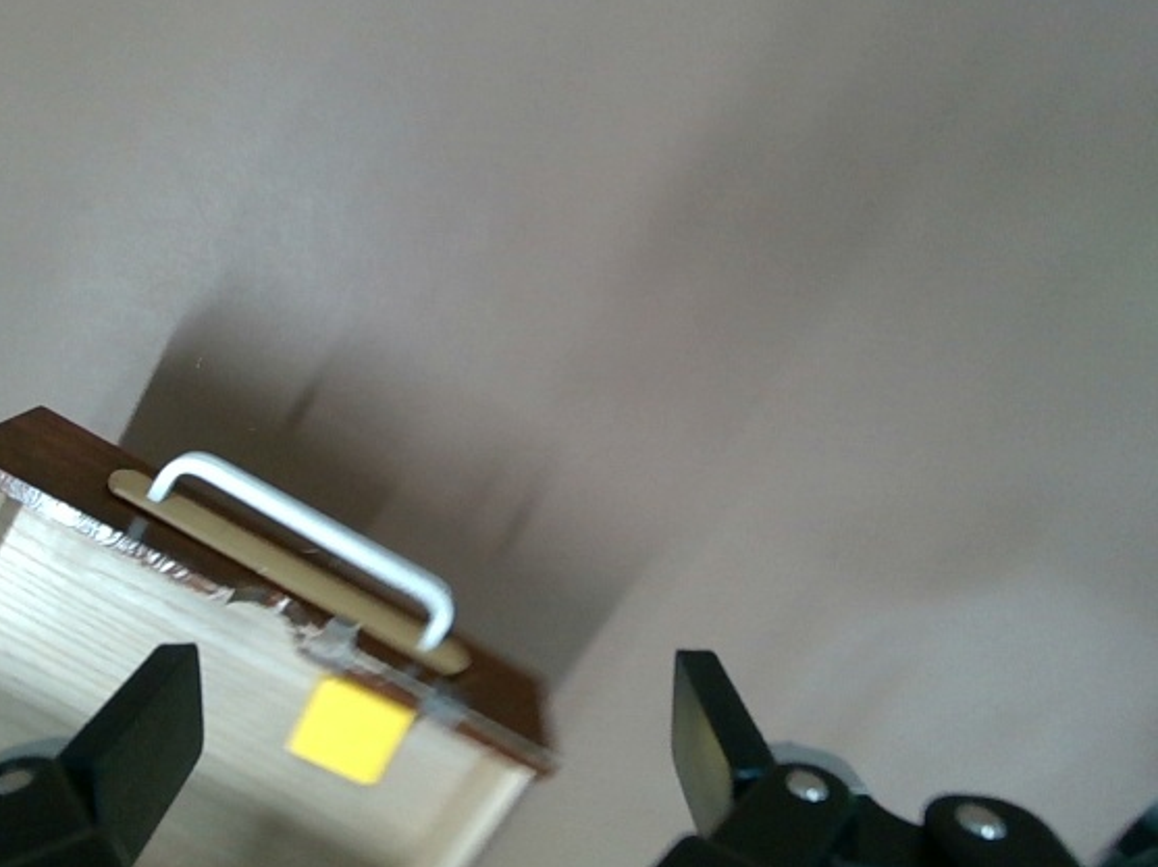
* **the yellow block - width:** 52 mm
